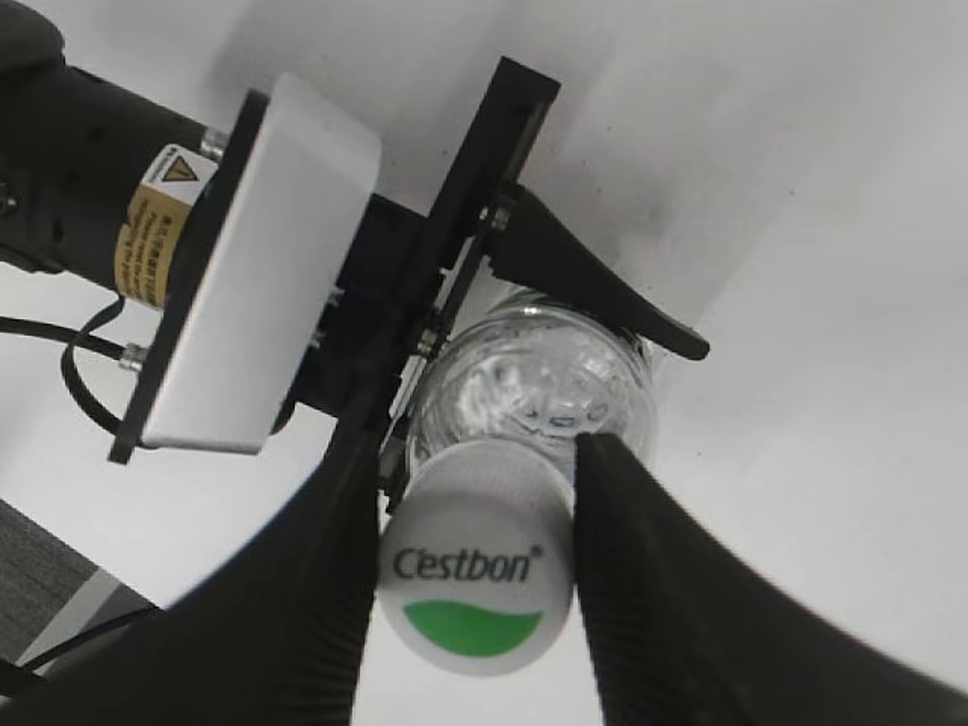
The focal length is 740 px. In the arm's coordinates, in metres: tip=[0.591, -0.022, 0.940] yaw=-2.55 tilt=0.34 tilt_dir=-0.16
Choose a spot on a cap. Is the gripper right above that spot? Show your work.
Cap: pixel (471, 583)
Spot straight below the gripper: (480, 490)
Gap right in the picture ≈ 0.001 m
Gap up in the picture ≈ -0.009 m
Picture right, in the arm's axes = (cos(yaw), sin(yaw)) = (cos(-2.55), sin(-2.55)) = (-0.830, -0.558)
Picture up, in the arm's axes = (-sin(yaw), cos(yaw)) = (0.558, -0.830)
Move = gap right × picture right + gap up × picture up = 0.001 × (-0.830, -0.558) + (-0.009) × (0.558, -0.830) = (-0.006, 0.007) m
New position = tip + move = (0.591, -0.022) + (-0.006, 0.007) = (0.585, -0.015) m
Length of the move = √((-0.006)² + 0.007²) = 0.009 m
Lined up (within 0.02 m)? 0.009 < 0.02, so yes
